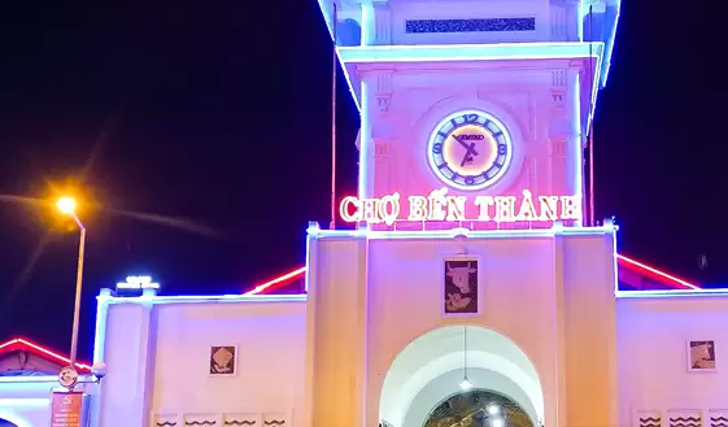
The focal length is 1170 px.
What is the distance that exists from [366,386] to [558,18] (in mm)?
12225

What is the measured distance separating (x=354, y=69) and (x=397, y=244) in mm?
5816

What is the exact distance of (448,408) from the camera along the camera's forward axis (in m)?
36.5

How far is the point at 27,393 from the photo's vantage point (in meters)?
34.2

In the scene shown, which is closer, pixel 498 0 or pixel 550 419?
pixel 550 419

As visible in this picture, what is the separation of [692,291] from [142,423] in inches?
594

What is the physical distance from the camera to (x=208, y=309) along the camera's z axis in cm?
3271

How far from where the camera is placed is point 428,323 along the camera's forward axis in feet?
99.8

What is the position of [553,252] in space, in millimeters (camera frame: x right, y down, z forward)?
(4981, 1028, 30367)

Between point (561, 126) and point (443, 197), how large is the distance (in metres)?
4.25

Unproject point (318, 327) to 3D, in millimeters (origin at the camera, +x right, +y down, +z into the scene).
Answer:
(-1136, 2958, 30741)

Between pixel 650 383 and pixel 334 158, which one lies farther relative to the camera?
pixel 334 158

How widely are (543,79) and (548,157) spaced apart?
2312mm

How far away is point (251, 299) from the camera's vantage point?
106ft

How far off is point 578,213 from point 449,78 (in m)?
5.72

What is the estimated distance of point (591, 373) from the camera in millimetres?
29362

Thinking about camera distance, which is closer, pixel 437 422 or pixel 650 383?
pixel 650 383

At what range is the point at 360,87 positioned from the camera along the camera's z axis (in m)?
34.6

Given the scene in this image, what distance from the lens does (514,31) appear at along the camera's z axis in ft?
111

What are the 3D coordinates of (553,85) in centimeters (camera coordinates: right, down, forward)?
(547, -371, 3329)

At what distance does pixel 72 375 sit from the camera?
30.5 metres
